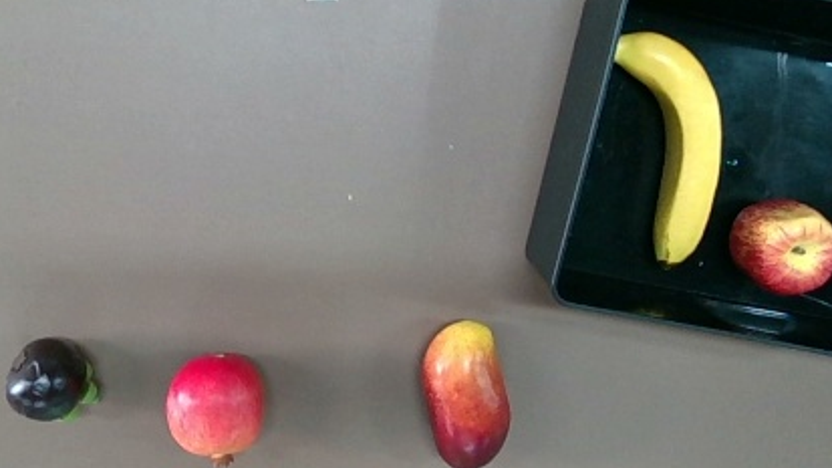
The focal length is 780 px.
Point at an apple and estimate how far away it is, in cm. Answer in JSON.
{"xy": [784, 243], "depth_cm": 57.7}
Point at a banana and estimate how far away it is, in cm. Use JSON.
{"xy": [667, 69], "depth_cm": 58.1}
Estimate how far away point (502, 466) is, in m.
0.670
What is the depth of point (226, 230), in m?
0.625
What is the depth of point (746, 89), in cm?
62.4
